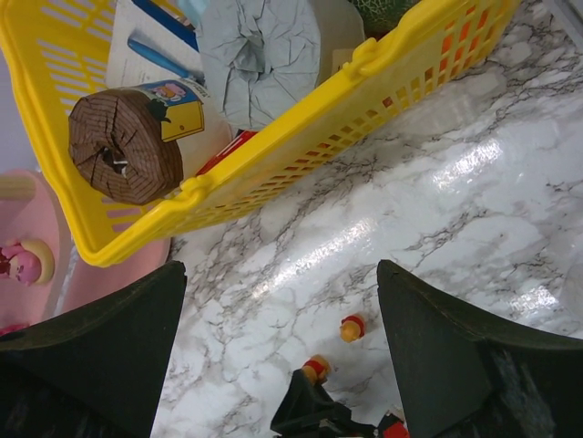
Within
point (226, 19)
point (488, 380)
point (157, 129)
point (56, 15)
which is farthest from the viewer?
point (56, 15)

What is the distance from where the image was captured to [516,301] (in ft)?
1.278

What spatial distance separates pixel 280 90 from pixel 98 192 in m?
0.226

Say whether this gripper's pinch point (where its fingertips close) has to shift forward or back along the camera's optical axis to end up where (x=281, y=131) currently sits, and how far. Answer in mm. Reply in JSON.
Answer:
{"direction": "forward", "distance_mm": 95}

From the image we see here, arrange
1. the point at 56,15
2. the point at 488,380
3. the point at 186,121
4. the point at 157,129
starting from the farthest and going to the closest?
the point at 56,15 → the point at 186,121 → the point at 157,129 → the point at 488,380

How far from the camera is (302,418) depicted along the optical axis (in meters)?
0.373

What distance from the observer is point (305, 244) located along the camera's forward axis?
1.625 feet

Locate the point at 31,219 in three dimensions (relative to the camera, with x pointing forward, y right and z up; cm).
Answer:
(43.8, -32.5, 0.2)

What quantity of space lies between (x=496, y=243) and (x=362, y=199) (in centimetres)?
16.1

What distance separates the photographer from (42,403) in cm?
6.6

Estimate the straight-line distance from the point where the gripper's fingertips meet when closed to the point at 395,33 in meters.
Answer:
0.152

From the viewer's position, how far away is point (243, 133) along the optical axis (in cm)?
35.0

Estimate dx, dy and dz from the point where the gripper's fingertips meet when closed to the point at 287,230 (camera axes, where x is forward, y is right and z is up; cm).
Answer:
(35.7, -0.3, 0.6)

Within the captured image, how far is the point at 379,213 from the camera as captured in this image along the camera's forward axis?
450mm

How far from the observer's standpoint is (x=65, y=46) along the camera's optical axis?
0.422 metres

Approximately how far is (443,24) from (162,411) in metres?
0.692

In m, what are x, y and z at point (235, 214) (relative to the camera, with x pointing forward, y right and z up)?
(0.474, -0.077, 0.008)

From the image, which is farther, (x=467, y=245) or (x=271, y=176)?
(x=467, y=245)

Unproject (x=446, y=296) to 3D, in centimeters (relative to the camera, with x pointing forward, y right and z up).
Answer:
(9.8, 4.2, -2.1)

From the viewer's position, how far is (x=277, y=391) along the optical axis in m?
0.523

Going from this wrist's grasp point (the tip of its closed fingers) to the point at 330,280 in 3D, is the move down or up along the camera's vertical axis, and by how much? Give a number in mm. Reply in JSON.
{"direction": "down", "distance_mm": 60}

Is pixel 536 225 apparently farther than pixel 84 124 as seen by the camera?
Yes

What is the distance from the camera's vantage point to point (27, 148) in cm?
71.1

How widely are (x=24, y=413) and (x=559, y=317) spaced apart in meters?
0.457

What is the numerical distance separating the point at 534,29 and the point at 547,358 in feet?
1.477

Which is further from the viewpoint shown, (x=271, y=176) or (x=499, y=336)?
(x=271, y=176)

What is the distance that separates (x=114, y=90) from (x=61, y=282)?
0.856 feet
